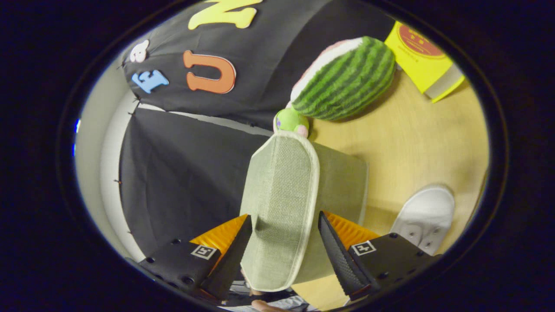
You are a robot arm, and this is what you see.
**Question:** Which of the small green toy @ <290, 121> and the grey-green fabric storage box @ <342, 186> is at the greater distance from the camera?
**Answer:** My answer is the small green toy.

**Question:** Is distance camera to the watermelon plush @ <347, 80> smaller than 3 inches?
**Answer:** No

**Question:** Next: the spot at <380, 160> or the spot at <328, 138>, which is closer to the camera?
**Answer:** Going with the spot at <380, 160>.

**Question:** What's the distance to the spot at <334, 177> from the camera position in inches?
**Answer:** It's 6.3 inches away.

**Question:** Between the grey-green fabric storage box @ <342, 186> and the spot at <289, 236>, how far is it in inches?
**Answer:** Best guess: 3.8 inches.

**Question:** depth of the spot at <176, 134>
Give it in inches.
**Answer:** Approximately 32.0 inches.

